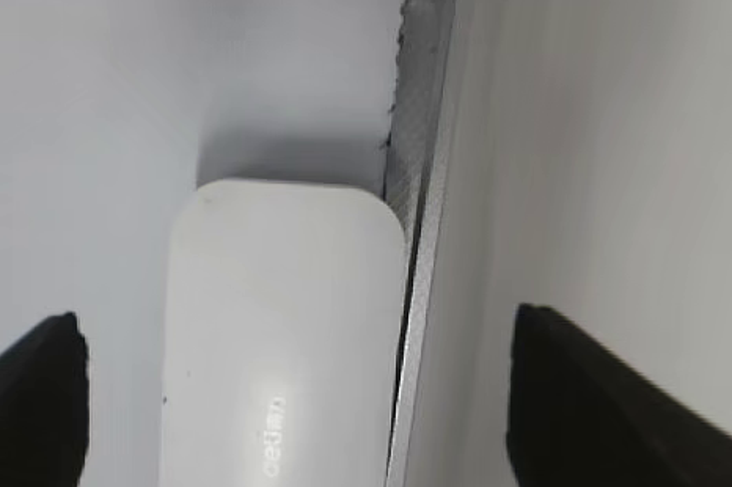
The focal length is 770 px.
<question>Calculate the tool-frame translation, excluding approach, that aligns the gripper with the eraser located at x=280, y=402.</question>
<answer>The sideways and vertical offset from the gripper's axis to the eraser located at x=280, y=402 is 0.3 centimetres left and 8.6 centimetres down.</answer>
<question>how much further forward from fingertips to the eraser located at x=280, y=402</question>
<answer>The approach depth from the fingertips to the eraser located at x=280, y=402 is about 9.6 centimetres.</answer>
